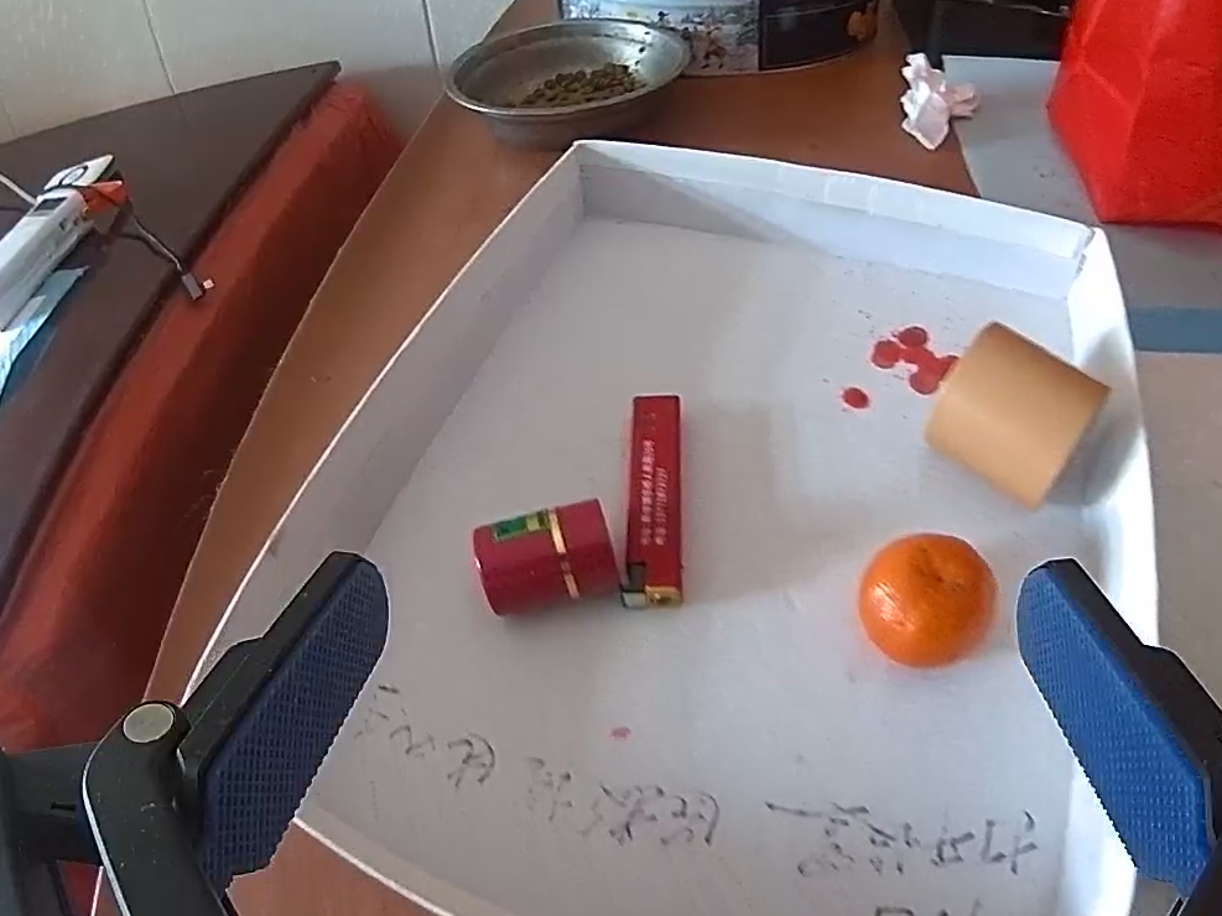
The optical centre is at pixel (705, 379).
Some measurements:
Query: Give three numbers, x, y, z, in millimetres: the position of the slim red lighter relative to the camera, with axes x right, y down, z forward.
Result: -16, 45, 244
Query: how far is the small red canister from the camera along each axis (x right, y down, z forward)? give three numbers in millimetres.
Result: -46, 62, 212
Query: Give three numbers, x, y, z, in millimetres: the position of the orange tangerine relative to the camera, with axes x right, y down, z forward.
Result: 61, 66, 198
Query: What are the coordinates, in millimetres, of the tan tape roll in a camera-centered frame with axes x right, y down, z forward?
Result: 100, 17, 230
